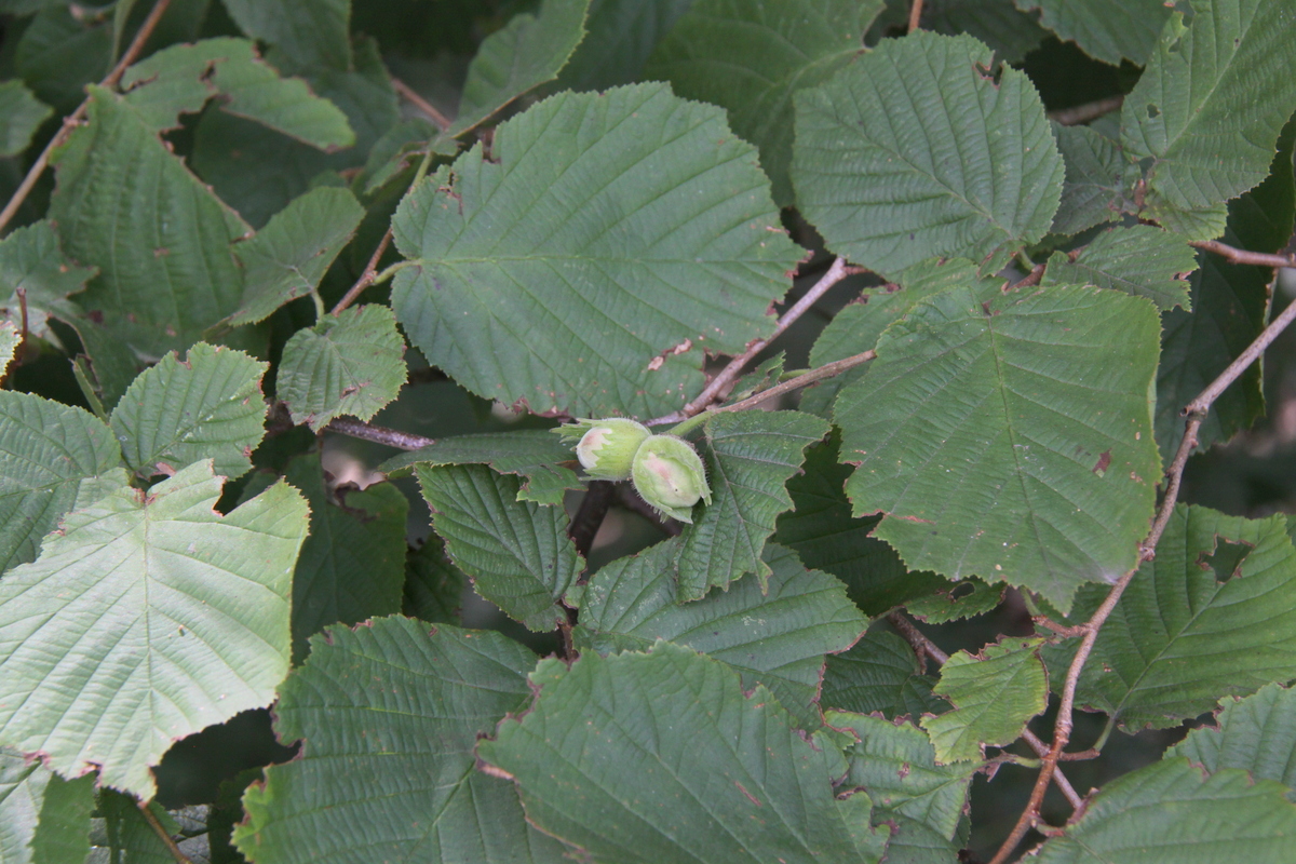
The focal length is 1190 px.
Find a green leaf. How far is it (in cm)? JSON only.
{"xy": [594, 255], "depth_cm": 32.7}
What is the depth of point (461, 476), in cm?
29.8
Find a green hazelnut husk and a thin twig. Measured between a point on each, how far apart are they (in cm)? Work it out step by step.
Green hazelnut husk: pixel (605, 446), depth ≈ 28.6 cm
Thin twig: pixel (758, 346), depth ≈ 32.4 cm
Offset in the image plane ≈ 4.8 cm
Depth offset = 32.4 − 28.6 = 3.8 cm
Distance = √(offset in the image plane² + depth offset²) = √(4.8² + 3.8²) = 6.1 cm
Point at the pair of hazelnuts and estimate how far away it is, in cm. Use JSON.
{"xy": [642, 462], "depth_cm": 27.9}
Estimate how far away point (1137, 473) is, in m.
0.26
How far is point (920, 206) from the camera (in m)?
0.33
